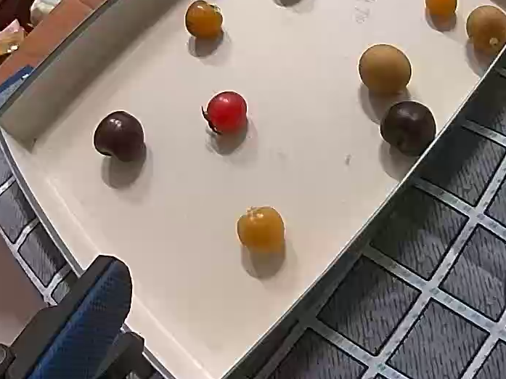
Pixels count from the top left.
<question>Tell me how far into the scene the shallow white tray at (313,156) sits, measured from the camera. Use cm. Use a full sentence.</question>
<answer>In this image, the depth of the shallow white tray at (313,156) is roughly 22.7 cm.</answer>
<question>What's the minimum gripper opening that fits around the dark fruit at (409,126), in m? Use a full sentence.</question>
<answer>The real width of the dark fruit at (409,126) is roughly 0.025 m.</answer>
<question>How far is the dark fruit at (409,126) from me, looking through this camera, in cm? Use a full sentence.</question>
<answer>The estimated depth of the dark fruit at (409,126) from the camera is 20.7 cm.</answer>
